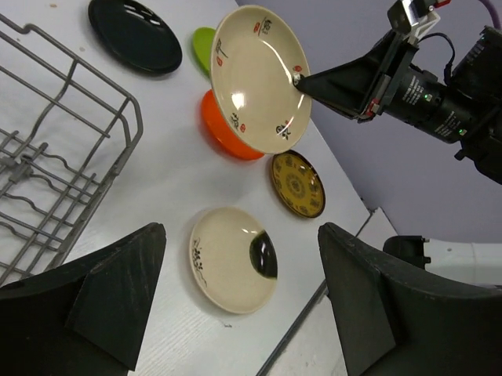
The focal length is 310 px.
Suppose a robot must pull the dish rack at <52, 191>, not push it, so it ends up further off-centre in the image. Which side of the dish rack at <52, 191> should the gripper hold, right or left?
Left
Nudging the dish rack at <52, 191> so it sits nearer the image's vertical centre line means moving it which way, right or left?
Right
